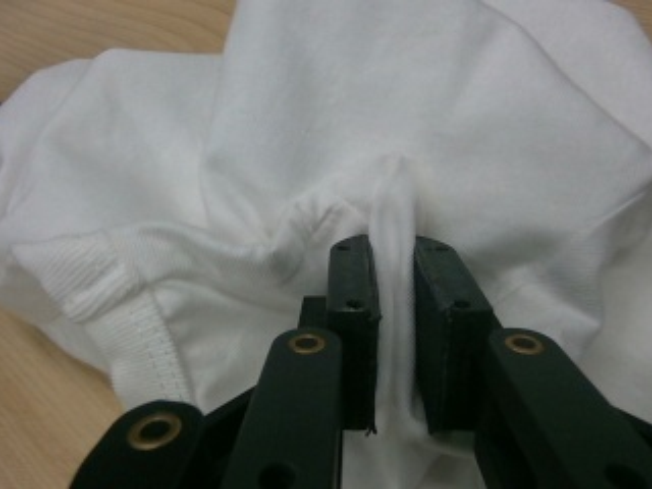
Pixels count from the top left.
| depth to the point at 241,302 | 10.0 centimetres. |
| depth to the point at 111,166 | 11.9 centimetres. |
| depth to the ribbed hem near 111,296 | 9.5 centimetres. |
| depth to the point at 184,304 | 9.6 centimetres. |
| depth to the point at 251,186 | 10.7 centimetres. |
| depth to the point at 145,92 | 13.3 centimetres. |
